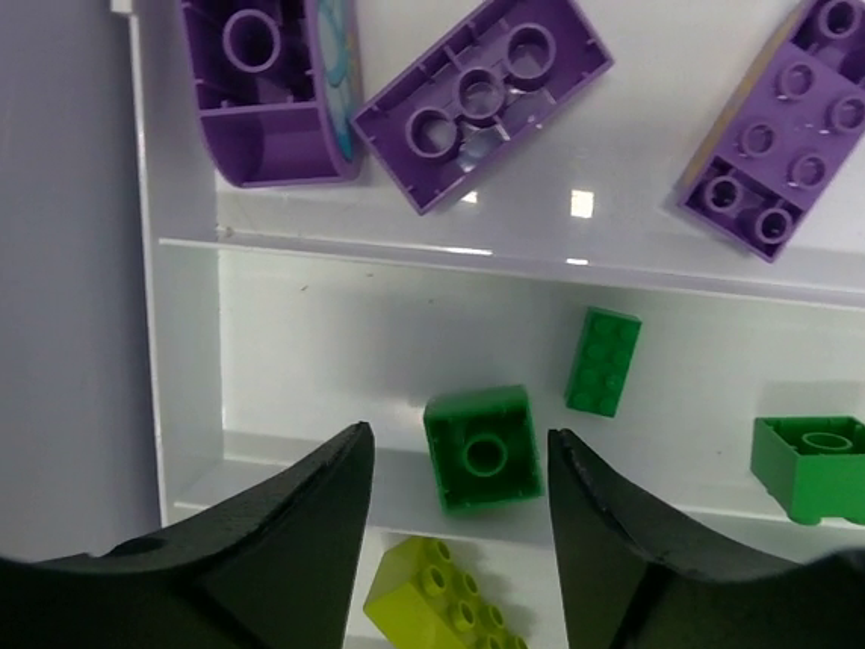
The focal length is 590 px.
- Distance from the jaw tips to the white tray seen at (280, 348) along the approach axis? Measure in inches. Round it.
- 2 in along the approach axis.
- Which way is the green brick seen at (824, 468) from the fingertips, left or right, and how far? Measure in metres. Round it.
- About 0.10 m right, I think.
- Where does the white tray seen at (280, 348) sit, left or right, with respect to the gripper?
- That's left.
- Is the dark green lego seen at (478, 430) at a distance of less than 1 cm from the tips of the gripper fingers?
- no
